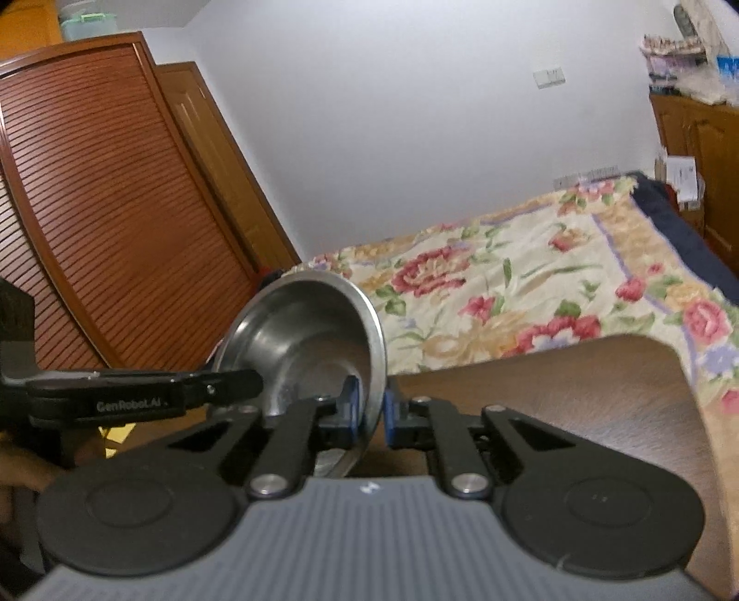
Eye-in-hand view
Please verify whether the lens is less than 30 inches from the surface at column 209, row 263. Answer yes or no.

No.

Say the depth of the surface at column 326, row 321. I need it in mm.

I'd estimate 181 millimetres.

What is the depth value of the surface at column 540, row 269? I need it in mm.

It's about 787 millimetres away.

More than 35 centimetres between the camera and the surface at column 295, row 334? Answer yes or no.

No.

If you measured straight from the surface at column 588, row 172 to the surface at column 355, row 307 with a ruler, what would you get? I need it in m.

Looks like 1.980 metres.

